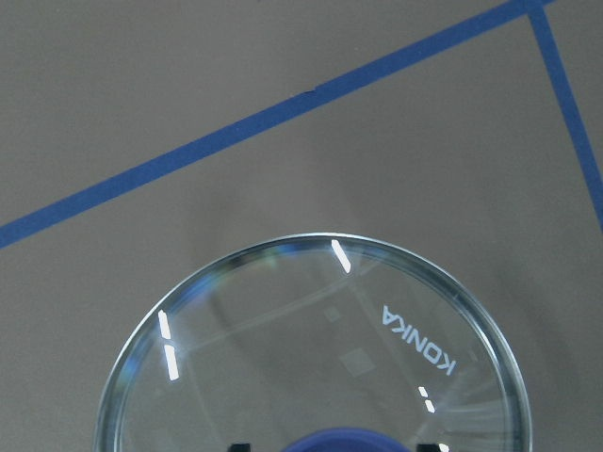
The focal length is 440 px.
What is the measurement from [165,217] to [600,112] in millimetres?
259

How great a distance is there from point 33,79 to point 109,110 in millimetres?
39

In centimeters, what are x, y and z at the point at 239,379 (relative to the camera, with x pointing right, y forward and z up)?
(-3.1, 21.9, -7.6)

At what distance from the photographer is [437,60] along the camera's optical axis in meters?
0.24

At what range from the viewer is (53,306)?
233 millimetres

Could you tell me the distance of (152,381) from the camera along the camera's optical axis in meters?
0.21

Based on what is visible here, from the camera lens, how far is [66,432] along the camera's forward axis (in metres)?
0.24

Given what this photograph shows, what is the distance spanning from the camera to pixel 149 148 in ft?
0.75

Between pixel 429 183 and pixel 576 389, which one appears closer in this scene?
pixel 429 183

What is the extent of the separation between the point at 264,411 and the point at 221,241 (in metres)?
0.09

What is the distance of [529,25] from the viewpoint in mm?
246

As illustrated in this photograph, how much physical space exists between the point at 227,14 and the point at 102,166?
10.2 cm

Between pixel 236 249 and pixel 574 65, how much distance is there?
222mm

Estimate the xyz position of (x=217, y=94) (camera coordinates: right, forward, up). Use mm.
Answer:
(-44, 230, 70)

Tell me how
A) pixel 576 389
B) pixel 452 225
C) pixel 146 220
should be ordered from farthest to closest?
pixel 576 389 > pixel 452 225 > pixel 146 220

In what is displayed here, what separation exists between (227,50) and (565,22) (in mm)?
193

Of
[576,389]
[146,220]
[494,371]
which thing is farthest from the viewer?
[576,389]

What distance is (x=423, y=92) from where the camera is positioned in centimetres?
24.3

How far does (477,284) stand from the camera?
0.26 metres

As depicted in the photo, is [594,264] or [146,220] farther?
[594,264]

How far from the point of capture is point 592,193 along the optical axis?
0.26m

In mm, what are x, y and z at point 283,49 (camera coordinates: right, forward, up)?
(-10, 231, 94)

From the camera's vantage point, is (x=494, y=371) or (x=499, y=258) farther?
(x=499, y=258)
